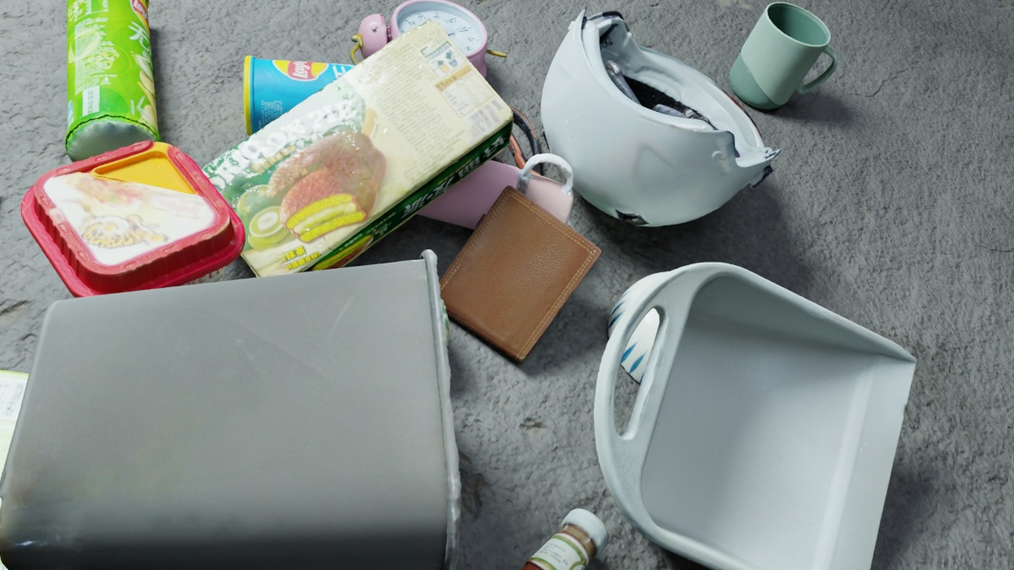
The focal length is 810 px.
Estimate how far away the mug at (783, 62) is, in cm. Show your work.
Edges: (812, 13), (753, 108)
Actual span ≈ 13.6 cm
Span in the image = √((812 - 753)² + (108 - 13)²) = 112 px
Depth = focal length × actual span / span in the image = 810 × 13.6 / 112 = 98.4 cm
